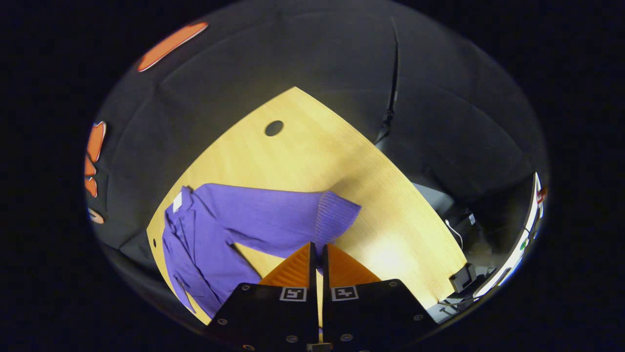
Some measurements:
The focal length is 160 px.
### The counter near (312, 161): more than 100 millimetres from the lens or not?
yep

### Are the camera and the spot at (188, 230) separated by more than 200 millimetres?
yep

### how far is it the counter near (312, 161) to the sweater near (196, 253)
roughly 429 millimetres

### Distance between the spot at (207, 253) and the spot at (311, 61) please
roughly 656 millimetres

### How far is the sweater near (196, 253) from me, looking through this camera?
roughly 299 millimetres

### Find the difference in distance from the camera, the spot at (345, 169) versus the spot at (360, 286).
roughly 224 millimetres

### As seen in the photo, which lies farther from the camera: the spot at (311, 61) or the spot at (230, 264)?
the spot at (311, 61)

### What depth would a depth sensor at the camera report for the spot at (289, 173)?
roughly 315 millimetres

